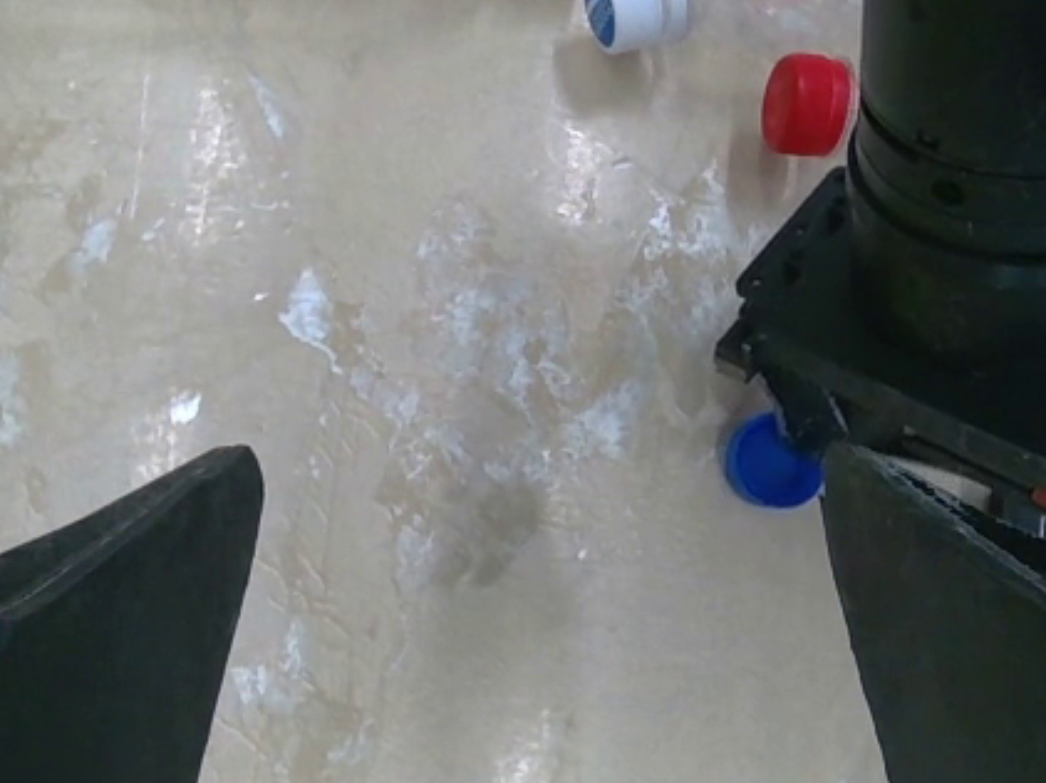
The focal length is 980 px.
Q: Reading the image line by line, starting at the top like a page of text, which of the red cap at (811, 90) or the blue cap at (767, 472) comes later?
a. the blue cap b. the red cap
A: a. the blue cap
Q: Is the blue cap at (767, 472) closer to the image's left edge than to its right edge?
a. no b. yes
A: a. no
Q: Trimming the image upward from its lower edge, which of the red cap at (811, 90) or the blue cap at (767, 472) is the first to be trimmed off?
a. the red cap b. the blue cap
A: b. the blue cap
